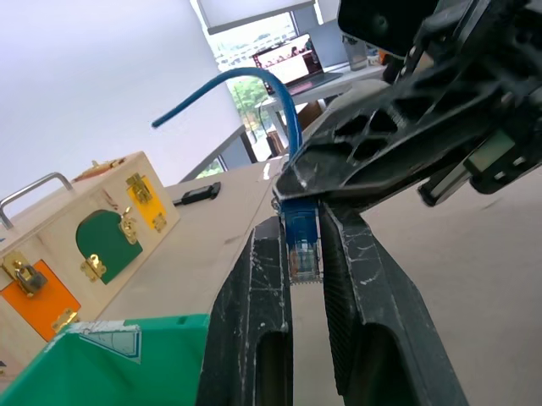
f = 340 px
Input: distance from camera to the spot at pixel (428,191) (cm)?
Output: ~13.0 centimeters
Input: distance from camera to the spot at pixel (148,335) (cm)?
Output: ~22.8 centimeters
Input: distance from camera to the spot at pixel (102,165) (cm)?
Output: ~56.8 centimeters
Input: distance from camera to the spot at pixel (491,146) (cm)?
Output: ~10.5 centimeters
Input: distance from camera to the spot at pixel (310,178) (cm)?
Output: ~9.5 centimeters
